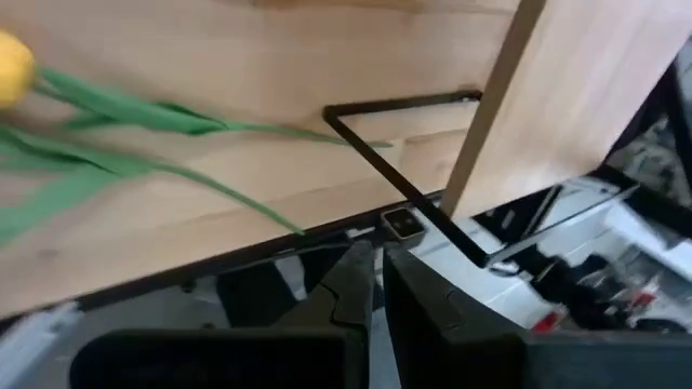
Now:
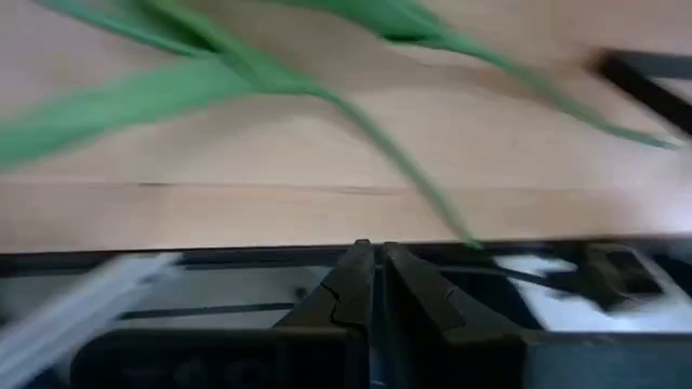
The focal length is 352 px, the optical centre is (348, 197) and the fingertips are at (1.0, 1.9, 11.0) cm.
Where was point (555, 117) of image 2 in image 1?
[318, 145]
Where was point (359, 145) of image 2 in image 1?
[196, 189]
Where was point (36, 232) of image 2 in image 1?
out of view
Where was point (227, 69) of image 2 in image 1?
[99, 170]
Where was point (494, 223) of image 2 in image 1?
[308, 215]
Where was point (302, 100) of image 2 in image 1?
[150, 174]
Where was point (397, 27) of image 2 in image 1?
[194, 126]
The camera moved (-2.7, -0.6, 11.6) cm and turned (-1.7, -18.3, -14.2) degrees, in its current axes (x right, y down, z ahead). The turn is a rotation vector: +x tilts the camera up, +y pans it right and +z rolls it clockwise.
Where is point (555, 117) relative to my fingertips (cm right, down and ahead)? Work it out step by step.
In image 1: (318, 145)
Lens distortion: small
With the camera's turn undone = (318, 145) rotated by (1.7, 18.3, 14.2) degrees = (447, 141)
Disparity in x = 447 − 555 = -108 px
Pixels from centre = 447 − 348 = 99 px
Depth = (focal length × move right − pixels from centre × move ahead) / disparity = (352 × (-2.7) − 99 × 11.6) / (-108) = (-950.4 − 1148.4) / (-108) = -2098.8 / (-108) = 19.4 cm
Right of the camera ≈ 11.6 cm
Down from the camera ≈ -4.5 cm
Offset = (right, down, depth) − fingertips = (11.6, -4.5, 19.4) − (1.0, 1.9, 11.0) = (10.6, -6.4, 8.4) cm
Would the fingertips close on that exact spot? no
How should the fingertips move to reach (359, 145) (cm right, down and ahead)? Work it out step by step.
In image 1: (196, 189)
Lens distortion: small
With the camera's turn undone = (196, 189) rotated by (1.7, 18.3, 14.2) degrees = (323, 159)
Disparity in x = 323 − 359 = -36 px
Pixels from centre = 323 − 348 = -25 px
Depth = (focal length × move right − pixels from centre × move ahead) / disparity = (352 × (-2.7) − (-25) × 11.6) / (-36) = (-950.4 − (-290)) / (-36) = -660.4 / (-36) = 18.3 cm
Right of the camera = (x − centre x) × depth / focal length = (359 − 348) × 18.3 / 352 = 0.6 cm
Down from the camera = (y − centre y) × depth / focal length = (145 − 197) × 18.3 / 352 = -2.7 cm
Offset = (right, down, depth) − fingertips = (0.6, -2.7, 18.3) − (1.0, 1.9, 11.0) = (-0.4, -4.6, 7.3) cm
Would the fingertips close on that exact spot? no
